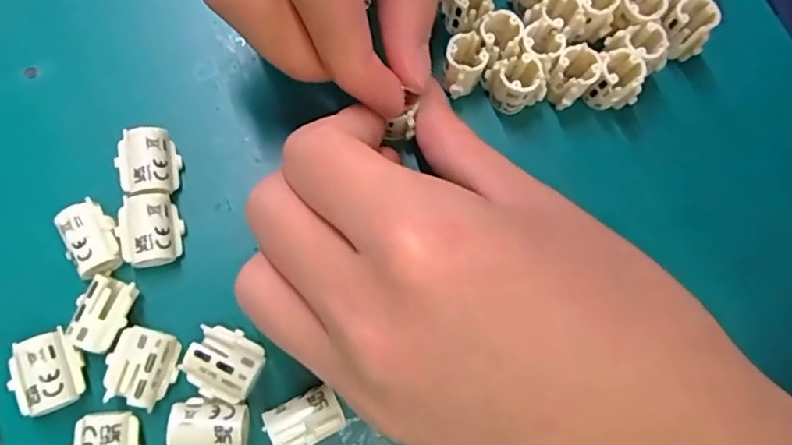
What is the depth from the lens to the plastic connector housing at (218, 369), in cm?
18.1
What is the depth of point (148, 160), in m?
0.195
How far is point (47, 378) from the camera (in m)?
0.174
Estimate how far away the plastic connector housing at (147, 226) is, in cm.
19.3
